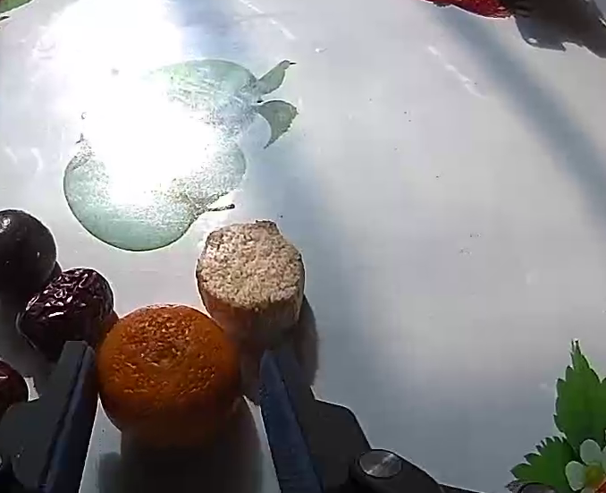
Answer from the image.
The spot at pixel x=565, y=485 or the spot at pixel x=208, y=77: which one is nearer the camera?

The spot at pixel x=565, y=485 is closer to the camera.

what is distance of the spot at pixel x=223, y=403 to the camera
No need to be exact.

Roughly 0.11 m.

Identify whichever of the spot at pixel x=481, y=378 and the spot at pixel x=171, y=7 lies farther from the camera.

Looks like the spot at pixel x=171, y=7.

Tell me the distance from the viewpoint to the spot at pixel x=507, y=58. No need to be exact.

The depth is 0.21 m.

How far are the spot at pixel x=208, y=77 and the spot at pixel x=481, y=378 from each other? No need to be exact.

Best guess: 0.14 m.

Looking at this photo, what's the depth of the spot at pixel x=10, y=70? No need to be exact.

Its depth is about 0.21 m.

